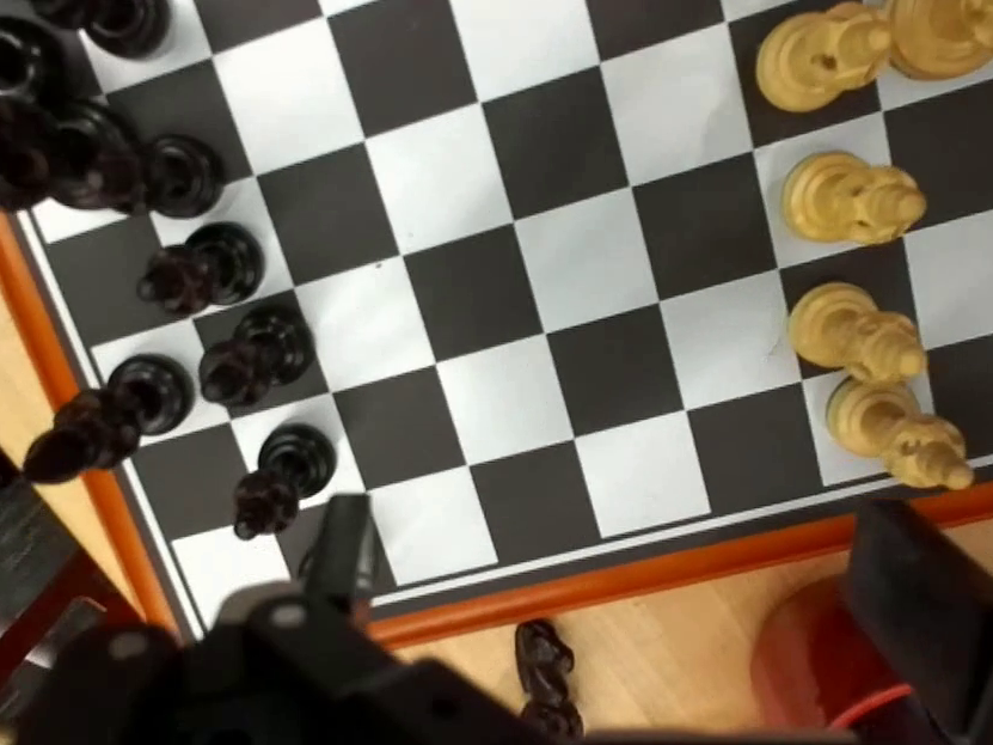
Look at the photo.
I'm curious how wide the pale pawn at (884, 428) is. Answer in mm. Around 20 mm.
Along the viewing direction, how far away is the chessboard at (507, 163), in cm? Around 28.7 cm.
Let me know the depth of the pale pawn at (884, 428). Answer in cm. Around 28.0 cm.
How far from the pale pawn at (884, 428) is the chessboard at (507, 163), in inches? Around 5.8 in.
